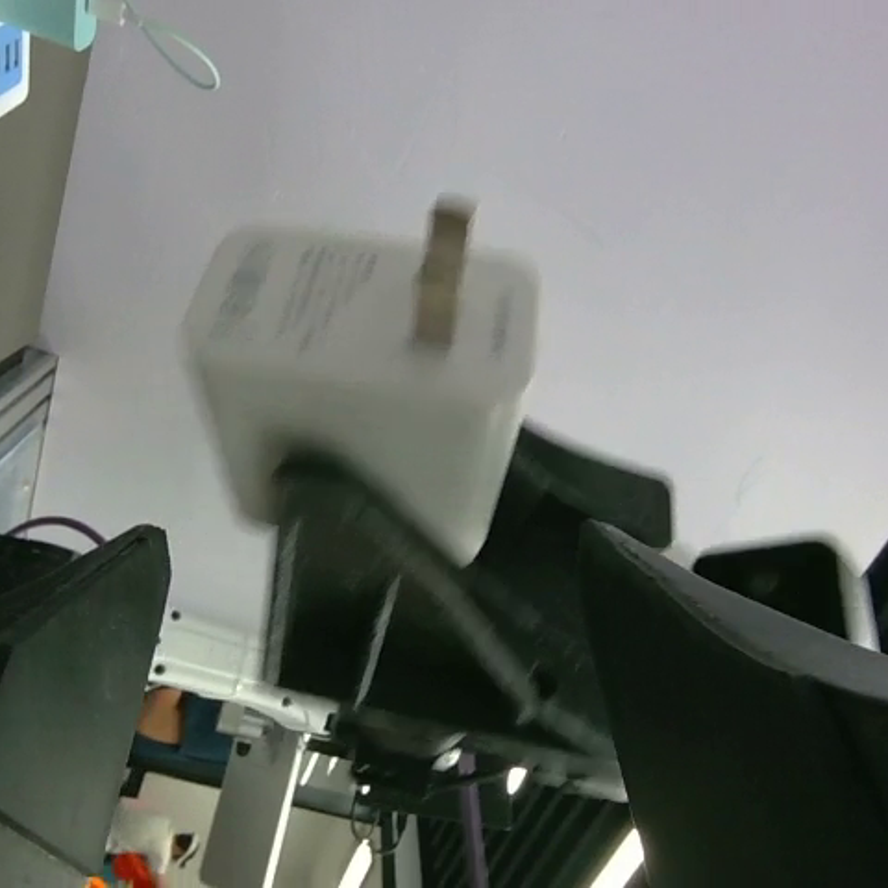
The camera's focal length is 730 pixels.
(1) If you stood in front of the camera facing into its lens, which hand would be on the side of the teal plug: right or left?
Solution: right
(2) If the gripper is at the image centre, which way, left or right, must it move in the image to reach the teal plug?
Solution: left
